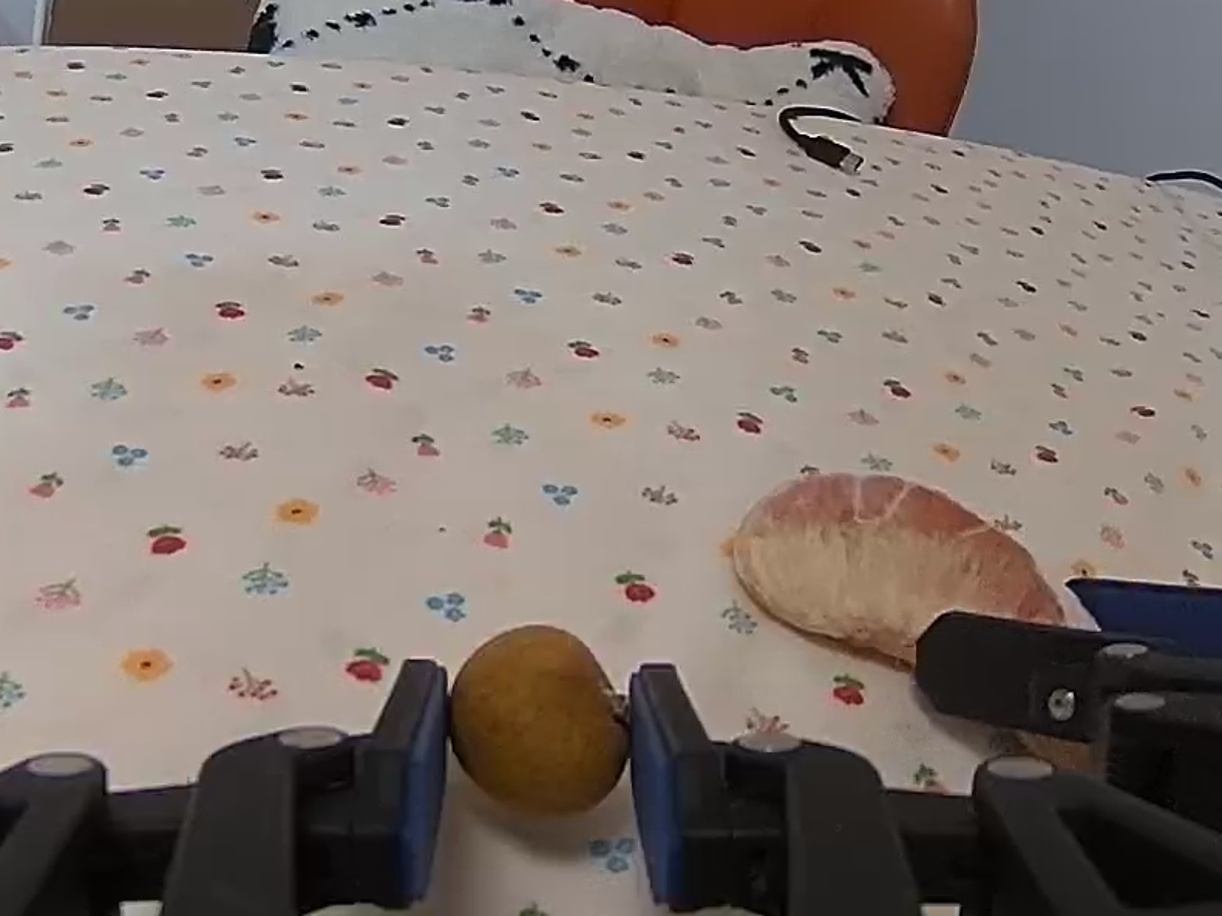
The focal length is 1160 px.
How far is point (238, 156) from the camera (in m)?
0.356
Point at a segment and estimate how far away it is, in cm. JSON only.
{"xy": [884, 569], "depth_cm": 21.6}
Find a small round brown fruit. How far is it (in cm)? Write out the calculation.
Position in the image: (536, 714)
Edge pixels: (489, 638), (583, 812)
Size in pixels = sqrt((583 - 489)^2 + (812 - 638)^2) = 198 px
Real size: about 2.7 cm
Depth = focal length * real size / size in pixels = 1160 * 2.7 / 198 = 15.8 cm
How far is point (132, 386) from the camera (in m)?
0.243
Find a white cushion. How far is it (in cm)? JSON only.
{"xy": [558, 28], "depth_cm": 81.2}
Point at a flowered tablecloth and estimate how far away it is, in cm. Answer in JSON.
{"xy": [281, 346], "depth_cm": 26.9}
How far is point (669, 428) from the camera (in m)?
0.272
